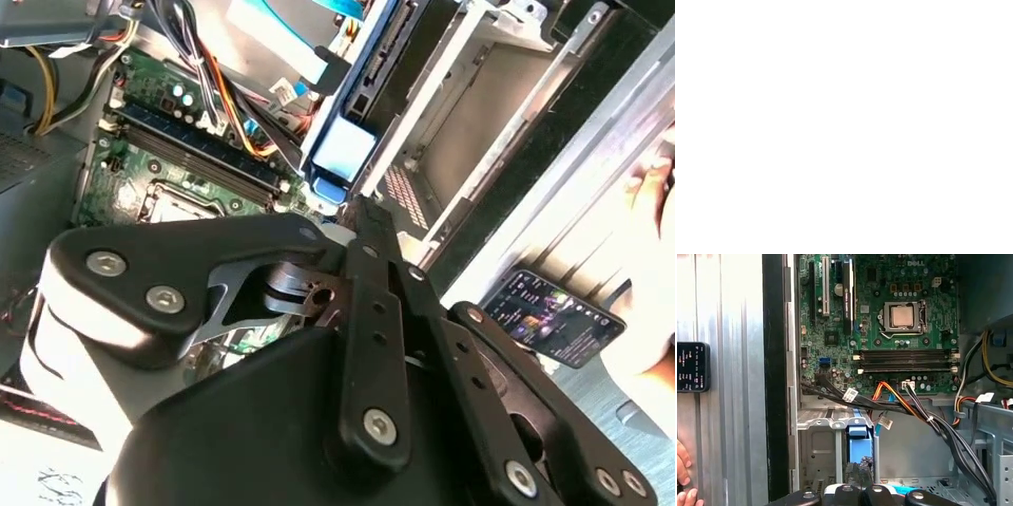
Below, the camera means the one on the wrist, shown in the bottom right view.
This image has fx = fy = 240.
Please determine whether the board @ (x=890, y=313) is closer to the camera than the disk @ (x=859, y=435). no
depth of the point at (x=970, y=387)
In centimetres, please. approximately 37.3 centimetres
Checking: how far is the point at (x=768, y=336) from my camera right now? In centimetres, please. approximately 20.4 centimetres
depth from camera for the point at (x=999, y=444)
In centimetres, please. approximately 27.0 centimetres
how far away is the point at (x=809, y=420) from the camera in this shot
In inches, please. approximately 9.5 inches
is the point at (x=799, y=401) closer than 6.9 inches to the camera no
